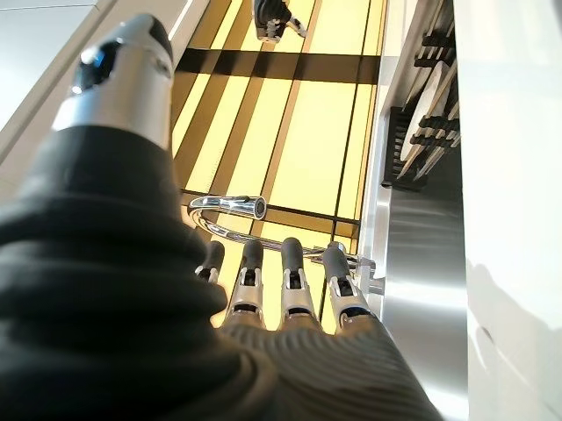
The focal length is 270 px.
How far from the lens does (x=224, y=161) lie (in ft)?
2.918

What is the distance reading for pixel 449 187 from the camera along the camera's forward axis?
1.873ft

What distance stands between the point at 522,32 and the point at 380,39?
921 mm

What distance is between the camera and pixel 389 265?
0.540 m

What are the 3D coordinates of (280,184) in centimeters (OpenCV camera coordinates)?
(5.4, -3.1, 82.3)

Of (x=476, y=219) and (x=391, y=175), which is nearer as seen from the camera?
(x=476, y=219)

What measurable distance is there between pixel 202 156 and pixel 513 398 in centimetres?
89.7

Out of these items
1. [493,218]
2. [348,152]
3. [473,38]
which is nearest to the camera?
[493,218]

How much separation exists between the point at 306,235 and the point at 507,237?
626 millimetres

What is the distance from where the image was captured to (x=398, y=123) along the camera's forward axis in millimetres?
659

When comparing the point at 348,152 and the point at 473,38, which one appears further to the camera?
the point at 348,152

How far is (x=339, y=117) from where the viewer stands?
90.3 centimetres

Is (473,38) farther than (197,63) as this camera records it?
No

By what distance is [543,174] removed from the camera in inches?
4.97

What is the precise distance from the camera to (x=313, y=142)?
0.874 m

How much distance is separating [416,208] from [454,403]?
33.5 cm

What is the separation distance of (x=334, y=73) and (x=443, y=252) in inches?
27.73

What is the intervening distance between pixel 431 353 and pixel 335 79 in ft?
2.820

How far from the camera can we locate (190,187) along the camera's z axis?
0.879 metres

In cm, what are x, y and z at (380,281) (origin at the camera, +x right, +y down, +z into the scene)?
(22.8, 16.9, 53.5)

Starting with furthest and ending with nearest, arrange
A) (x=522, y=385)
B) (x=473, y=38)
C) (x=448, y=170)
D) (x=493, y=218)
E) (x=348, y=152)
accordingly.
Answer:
(x=348, y=152) → (x=448, y=170) → (x=473, y=38) → (x=493, y=218) → (x=522, y=385)

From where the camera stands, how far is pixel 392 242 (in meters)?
0.559

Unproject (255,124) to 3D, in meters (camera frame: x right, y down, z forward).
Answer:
(-0.024, -0.241, 0.940)
